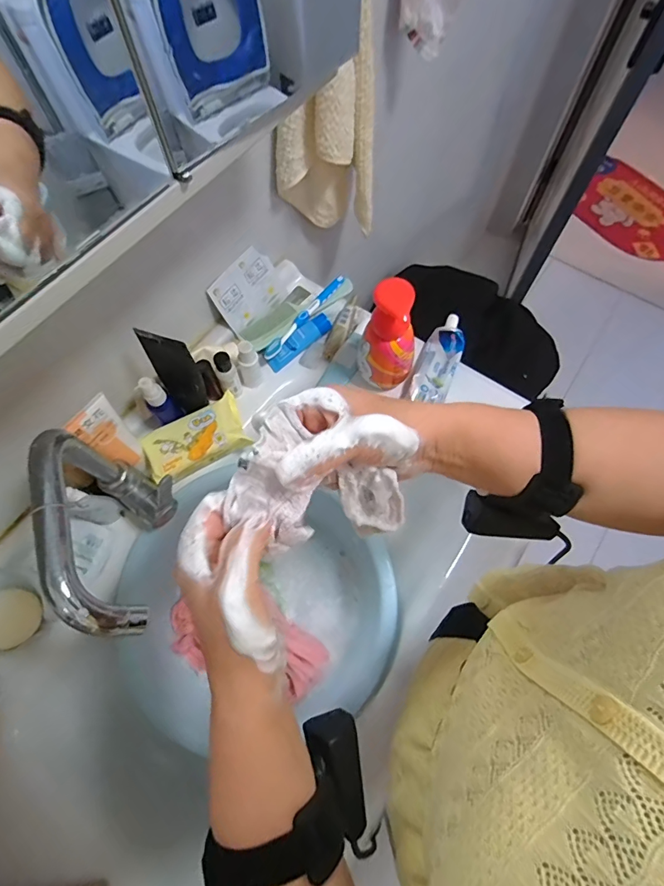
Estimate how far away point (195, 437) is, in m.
0.54
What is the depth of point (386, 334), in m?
0.51
